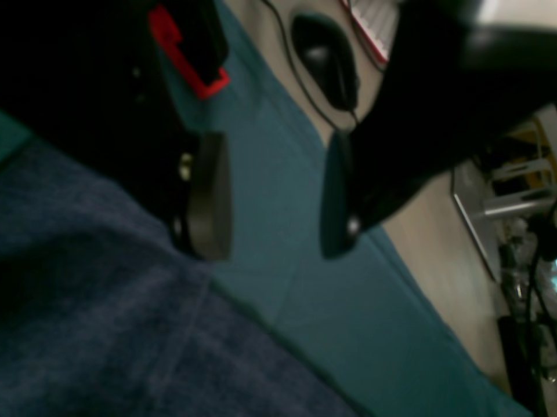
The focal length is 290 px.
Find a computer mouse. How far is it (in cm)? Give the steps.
Location: (326, 58)
Opposite edges: (309, 72), (350, 46)
Apparent size = sqrt((350 - 309)**2 + (72 - 46)**2) = 49 px
True size ~ 4.8 cm
Depth = focal length * true size / apparent size = 290 * 4.8 / 49 = 28.4 cm
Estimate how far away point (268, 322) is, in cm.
18.4
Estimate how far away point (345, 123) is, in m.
0.346
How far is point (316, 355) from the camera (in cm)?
20.8
